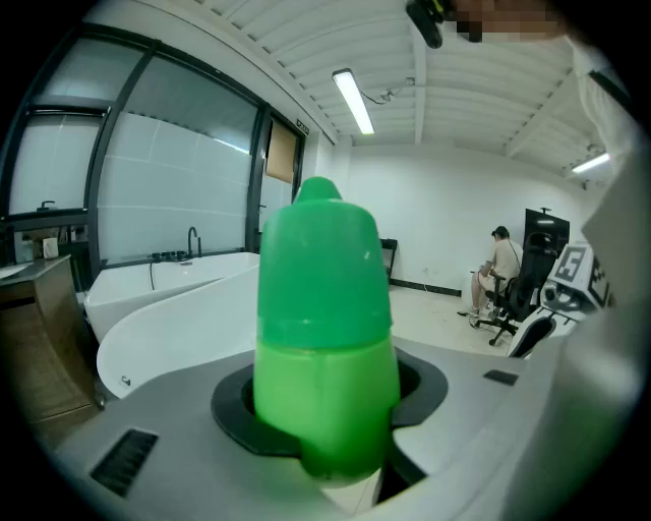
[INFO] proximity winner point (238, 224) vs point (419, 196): point (238, 224)
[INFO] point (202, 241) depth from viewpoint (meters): 1.3
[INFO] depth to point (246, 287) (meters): 0.9
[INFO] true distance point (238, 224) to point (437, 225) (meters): 3.0
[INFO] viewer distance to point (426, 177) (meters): 2.2
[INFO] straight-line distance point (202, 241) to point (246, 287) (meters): 0.9
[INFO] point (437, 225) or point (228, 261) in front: point (228, 261)
